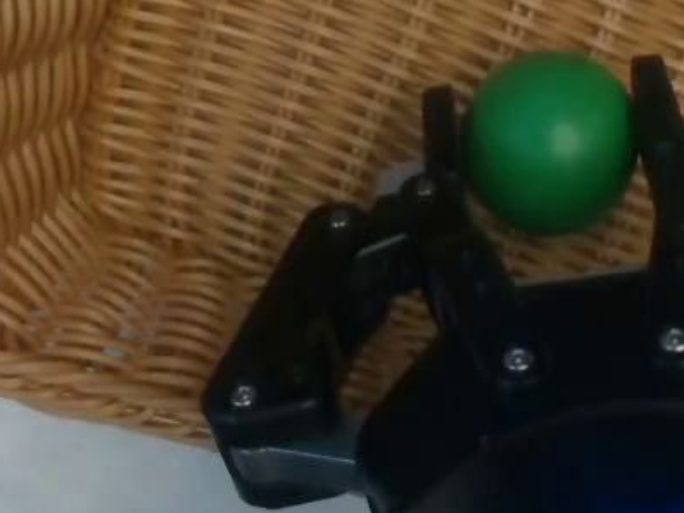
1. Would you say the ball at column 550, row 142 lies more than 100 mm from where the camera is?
yep
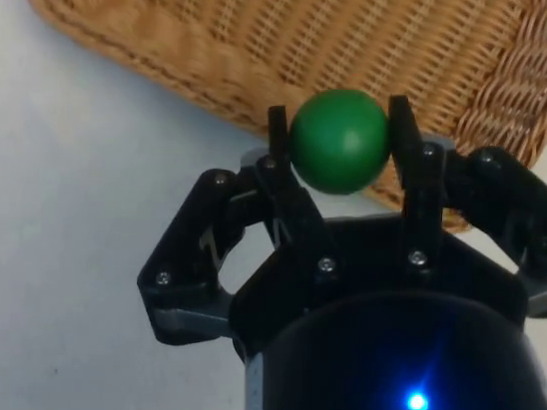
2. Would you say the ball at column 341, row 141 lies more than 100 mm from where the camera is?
yep
